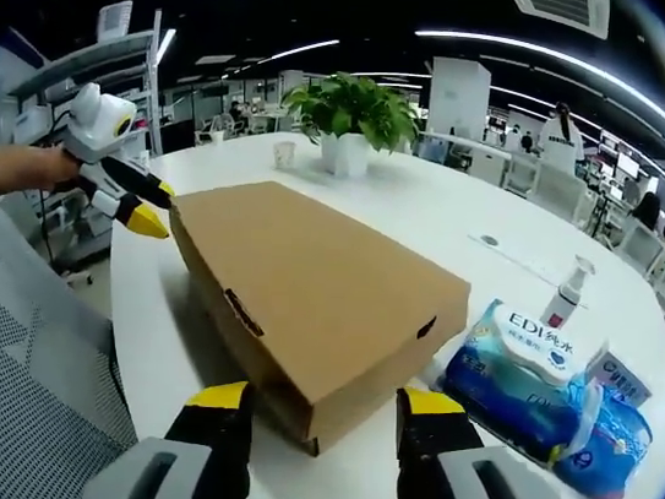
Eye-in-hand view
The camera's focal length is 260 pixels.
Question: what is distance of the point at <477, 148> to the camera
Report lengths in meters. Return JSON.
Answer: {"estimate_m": 2.645}

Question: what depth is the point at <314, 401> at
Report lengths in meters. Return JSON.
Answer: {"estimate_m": 0.084}

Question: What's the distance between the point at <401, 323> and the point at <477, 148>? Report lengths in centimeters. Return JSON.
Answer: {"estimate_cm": 331.5}

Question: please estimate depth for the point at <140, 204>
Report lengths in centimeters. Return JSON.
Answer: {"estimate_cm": 21.3}

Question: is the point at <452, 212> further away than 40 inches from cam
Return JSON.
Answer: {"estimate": false}

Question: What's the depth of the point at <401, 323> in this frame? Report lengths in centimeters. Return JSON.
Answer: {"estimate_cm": 12.4}

